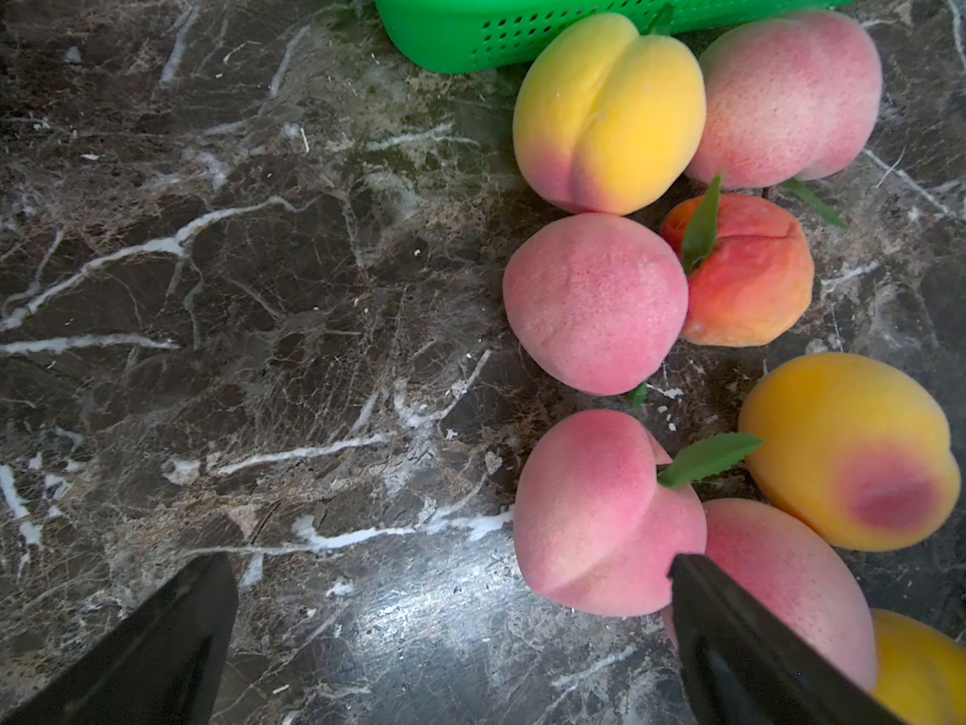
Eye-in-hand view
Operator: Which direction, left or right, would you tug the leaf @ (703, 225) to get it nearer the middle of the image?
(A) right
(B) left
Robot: (B)
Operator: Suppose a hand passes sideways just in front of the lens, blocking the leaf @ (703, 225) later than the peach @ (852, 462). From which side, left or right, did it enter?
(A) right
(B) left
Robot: (A)
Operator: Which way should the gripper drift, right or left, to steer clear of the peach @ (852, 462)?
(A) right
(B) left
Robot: (B)
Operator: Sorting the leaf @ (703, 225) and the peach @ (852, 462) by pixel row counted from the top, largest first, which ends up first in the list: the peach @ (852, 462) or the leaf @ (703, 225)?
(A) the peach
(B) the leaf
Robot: (A)
